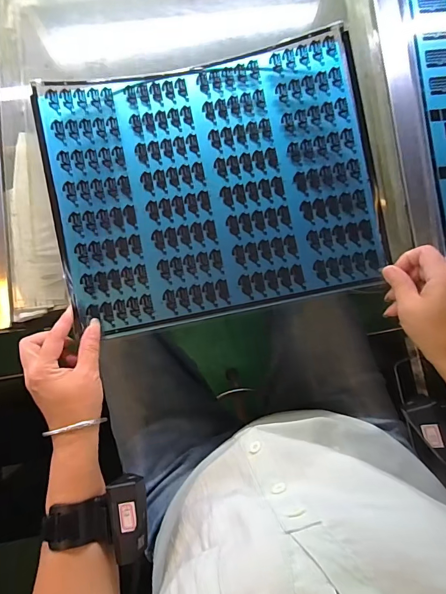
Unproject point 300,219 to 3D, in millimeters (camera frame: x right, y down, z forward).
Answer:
(89, -91, 437)

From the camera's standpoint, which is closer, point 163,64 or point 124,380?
point 163,64

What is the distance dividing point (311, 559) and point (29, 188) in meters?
0.453

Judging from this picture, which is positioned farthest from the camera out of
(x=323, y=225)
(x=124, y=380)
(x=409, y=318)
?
(x=124, y=380)

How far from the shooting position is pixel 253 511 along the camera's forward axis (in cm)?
29.1

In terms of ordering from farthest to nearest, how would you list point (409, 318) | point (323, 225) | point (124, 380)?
point (124, 380) > point (323, 225) > point (409, 318)

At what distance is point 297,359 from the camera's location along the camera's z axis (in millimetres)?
549

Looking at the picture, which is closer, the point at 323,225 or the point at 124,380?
the point at 323,225

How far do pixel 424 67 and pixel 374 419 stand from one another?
0.437 m

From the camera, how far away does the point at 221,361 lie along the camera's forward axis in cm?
114.7

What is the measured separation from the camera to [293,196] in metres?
0.437

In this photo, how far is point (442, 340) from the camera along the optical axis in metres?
0.377

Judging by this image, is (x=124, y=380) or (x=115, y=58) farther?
(x=124, y=380)

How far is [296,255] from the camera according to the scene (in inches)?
17.05

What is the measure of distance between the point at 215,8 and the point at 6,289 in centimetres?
42.2

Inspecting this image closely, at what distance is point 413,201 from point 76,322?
411 millimetres

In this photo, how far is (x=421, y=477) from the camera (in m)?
0.445

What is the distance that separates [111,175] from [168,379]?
0.972ft

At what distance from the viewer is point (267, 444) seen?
1.225ft

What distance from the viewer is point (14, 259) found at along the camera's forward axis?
0.417 metres

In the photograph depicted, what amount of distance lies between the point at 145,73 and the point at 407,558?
1.686ft

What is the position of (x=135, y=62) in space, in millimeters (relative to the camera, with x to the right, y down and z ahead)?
(-108, -284, 440)

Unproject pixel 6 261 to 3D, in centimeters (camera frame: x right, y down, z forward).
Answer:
(-25.1, -4.1, 41.5)
